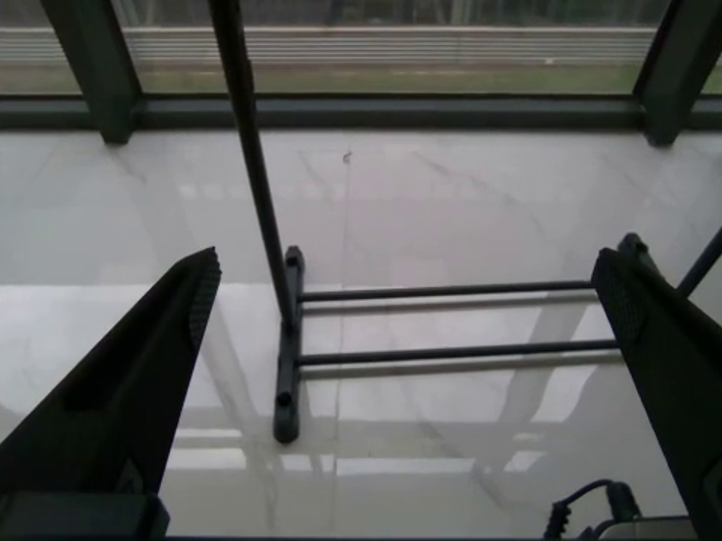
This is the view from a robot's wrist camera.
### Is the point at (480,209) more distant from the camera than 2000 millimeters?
No

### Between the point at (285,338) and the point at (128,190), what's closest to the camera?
The closer one is the point at (285,338).

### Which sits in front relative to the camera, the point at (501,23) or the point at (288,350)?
I'd say the point at (288,350).

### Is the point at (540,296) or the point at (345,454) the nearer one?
The nearer one is the point at (345,454).

